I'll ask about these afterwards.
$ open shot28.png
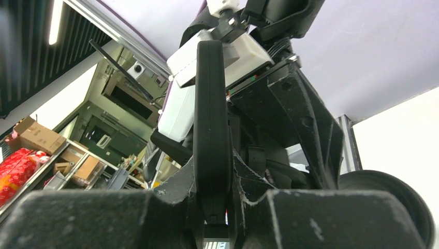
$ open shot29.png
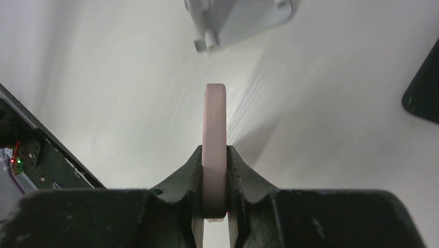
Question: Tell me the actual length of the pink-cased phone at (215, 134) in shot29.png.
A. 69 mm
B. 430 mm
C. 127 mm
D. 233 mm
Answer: A

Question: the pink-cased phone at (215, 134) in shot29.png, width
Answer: 12 mm.

